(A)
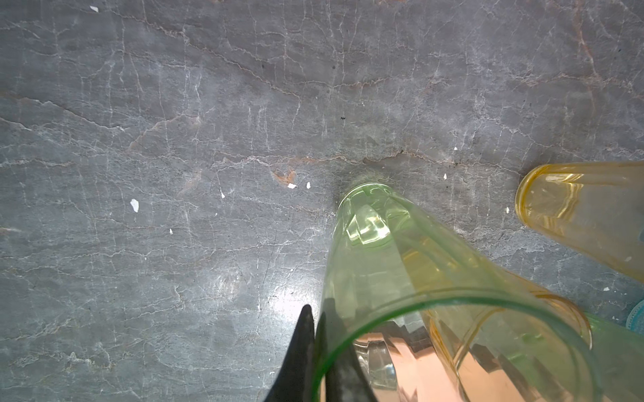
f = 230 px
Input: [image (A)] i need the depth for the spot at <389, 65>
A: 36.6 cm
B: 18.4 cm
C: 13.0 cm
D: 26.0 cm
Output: B
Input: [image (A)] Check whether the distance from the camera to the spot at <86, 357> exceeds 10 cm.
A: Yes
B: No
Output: A
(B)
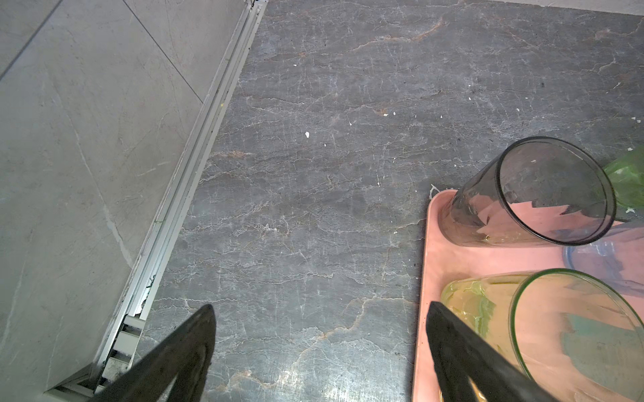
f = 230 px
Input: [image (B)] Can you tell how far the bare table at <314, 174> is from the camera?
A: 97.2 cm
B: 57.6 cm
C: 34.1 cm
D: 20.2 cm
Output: C
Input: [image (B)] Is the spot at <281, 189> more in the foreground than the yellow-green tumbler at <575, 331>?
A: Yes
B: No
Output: B
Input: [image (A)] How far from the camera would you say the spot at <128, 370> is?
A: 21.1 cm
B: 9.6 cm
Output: A
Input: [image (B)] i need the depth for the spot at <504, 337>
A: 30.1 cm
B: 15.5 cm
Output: B
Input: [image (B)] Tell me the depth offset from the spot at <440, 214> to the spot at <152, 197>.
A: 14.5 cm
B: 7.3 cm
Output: B
